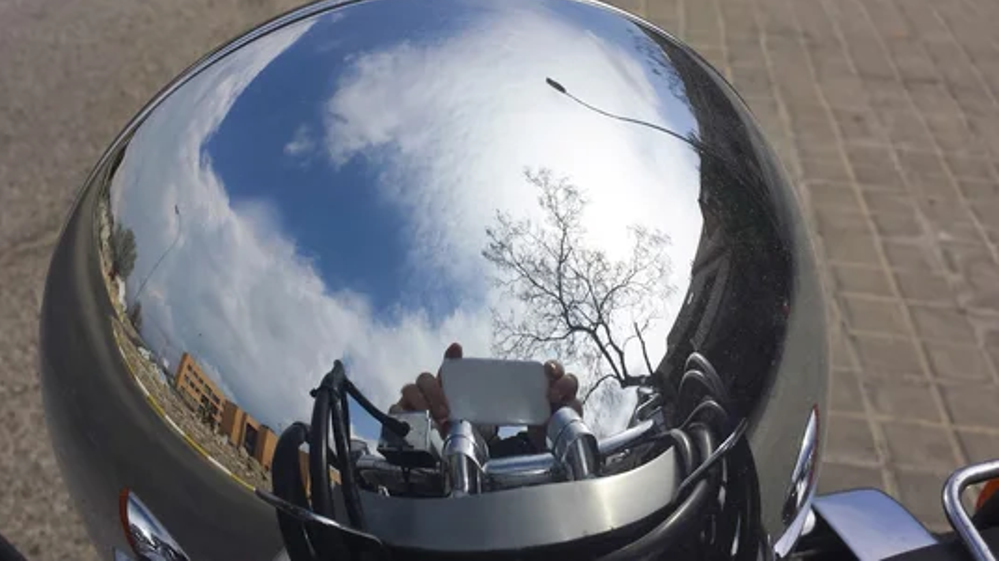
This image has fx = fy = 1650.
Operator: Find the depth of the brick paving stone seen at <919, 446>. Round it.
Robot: 212 cm
